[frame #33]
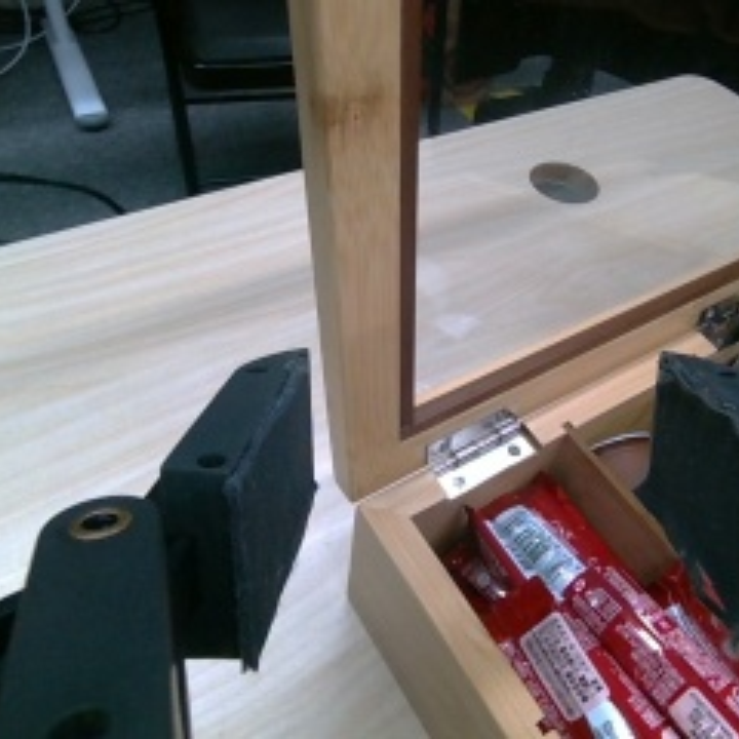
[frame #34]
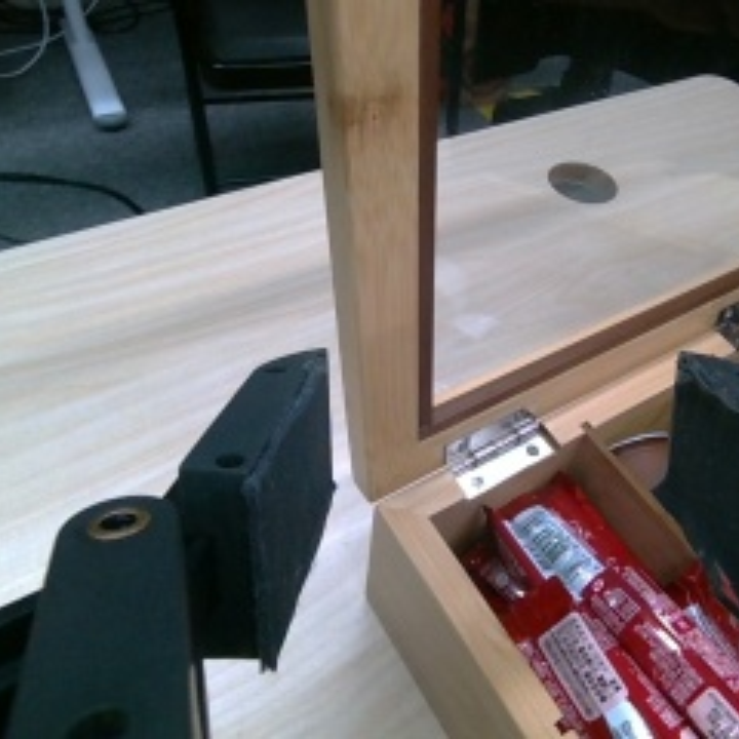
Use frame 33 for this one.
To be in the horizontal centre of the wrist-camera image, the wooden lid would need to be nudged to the left.
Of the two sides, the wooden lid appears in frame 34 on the right.
